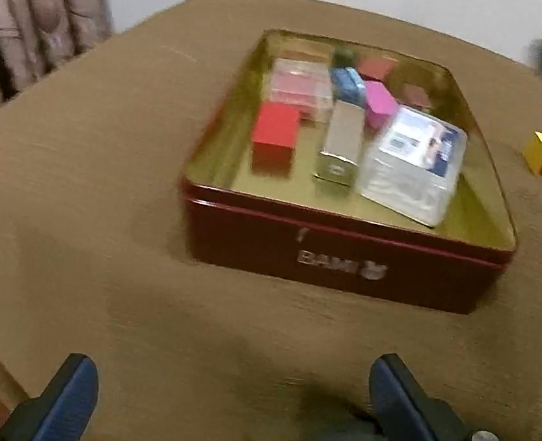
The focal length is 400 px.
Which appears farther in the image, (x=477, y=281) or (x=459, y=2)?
(x=459, y=2)

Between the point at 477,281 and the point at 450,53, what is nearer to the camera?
the point at 477,281

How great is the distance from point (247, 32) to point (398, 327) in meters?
0.41

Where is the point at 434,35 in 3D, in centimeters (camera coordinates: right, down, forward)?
(26.1, -29.1, 54.7)

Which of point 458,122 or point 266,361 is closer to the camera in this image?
point 266,361

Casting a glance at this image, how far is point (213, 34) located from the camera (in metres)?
0.47

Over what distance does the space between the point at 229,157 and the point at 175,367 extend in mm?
145

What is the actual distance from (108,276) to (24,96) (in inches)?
10.90

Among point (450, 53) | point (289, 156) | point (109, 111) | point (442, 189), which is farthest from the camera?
point (450, 53)

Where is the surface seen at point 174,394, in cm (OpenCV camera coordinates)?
(-6.3, 11.6, 24.5)

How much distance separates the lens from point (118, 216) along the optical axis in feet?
0.83

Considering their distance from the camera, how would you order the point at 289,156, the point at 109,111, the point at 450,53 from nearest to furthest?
1. the point at 289,156
2. the point at 109,111
3. the point at 450,53

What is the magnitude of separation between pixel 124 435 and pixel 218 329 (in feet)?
0.59

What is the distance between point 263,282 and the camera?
0.729ft

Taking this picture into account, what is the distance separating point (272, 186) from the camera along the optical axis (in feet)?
0.91

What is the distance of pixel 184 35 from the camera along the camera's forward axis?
0.46 meters

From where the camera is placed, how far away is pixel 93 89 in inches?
14.49

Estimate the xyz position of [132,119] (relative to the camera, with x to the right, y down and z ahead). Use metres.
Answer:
(-0.119, -0.090, 0.330)

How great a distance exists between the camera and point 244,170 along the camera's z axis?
28.4 centimetres

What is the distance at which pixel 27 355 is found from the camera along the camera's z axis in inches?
12.15

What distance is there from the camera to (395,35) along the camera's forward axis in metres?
0.52

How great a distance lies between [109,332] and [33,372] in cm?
15.3

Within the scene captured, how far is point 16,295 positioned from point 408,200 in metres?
0.31
